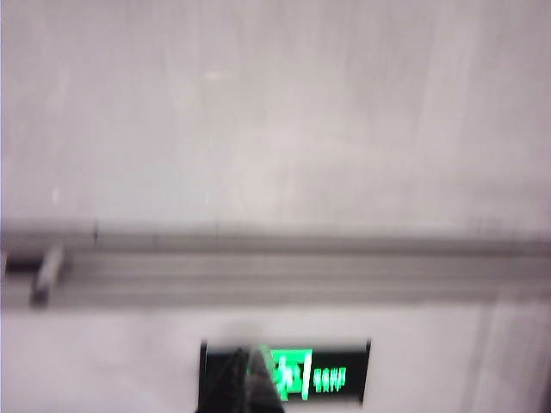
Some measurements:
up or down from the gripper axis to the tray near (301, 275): down
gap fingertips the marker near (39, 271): 402 millimetres
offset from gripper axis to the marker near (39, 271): left: 250 millimetres and down: 194 millimetres
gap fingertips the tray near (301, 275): 358 millimetres
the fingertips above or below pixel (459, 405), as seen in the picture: above
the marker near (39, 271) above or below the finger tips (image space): above
